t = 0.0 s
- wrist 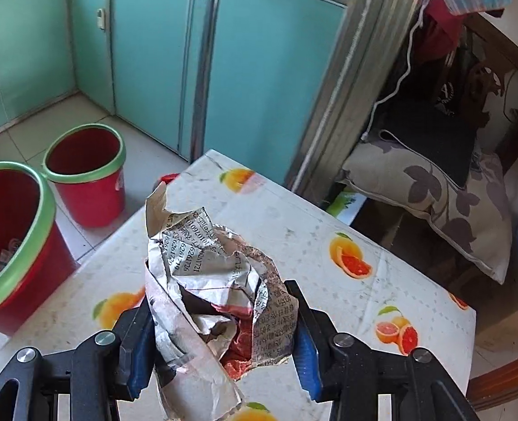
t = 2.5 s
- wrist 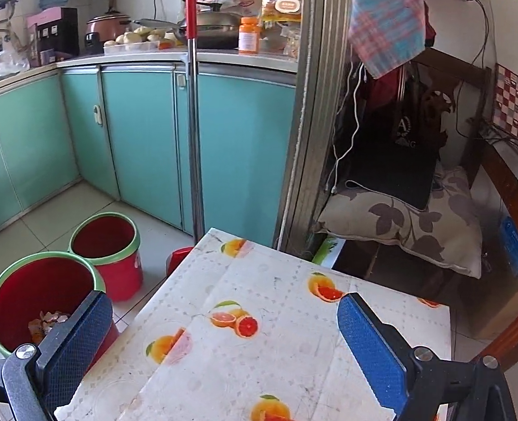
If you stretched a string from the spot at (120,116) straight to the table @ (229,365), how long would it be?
103.0 cm
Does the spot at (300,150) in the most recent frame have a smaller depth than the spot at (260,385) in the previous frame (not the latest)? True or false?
False
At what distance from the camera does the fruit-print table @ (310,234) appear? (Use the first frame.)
36.8 cm
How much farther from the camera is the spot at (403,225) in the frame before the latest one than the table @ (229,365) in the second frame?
28.2 cm
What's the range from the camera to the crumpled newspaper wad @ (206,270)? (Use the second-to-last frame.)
8.8 cm
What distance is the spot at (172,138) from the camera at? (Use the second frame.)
92.4 cm
